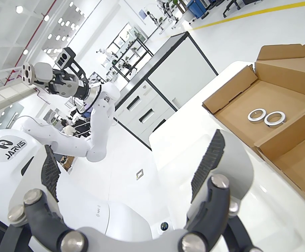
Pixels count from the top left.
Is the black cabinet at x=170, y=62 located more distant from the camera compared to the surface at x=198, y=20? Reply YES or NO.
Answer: NO
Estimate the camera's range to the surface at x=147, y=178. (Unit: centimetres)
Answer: From the lens, the surface at x=147, y=178 is about 187.9 cm away.
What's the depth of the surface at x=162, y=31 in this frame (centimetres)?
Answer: Along the camera's viewing axis, the surface at x=162, y=31 is 474.1 cm out.
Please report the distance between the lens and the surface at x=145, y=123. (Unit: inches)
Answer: The distance from the camera to the surface at x=145, y=123 is 46.0 in.
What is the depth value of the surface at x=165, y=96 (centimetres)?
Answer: The distance from the camera to the surface at x=165, y=96 is 112.5 cm.
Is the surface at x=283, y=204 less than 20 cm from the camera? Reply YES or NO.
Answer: NO
